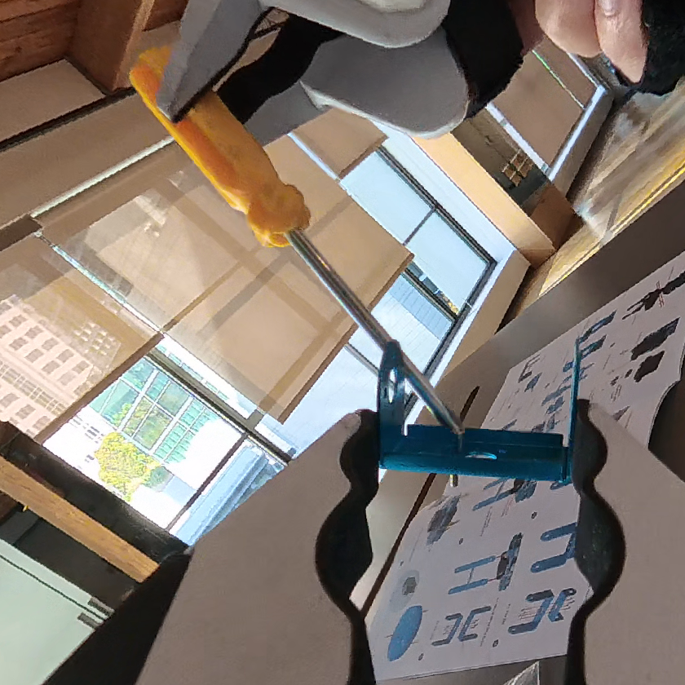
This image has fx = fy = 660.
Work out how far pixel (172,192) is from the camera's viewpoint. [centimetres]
498.3 centimetres

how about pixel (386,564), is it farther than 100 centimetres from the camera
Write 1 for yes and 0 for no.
0

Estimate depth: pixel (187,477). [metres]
4.080 metres

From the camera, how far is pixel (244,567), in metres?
0.091 metres

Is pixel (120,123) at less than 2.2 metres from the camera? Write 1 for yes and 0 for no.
0

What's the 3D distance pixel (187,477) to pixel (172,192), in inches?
77.7 inches

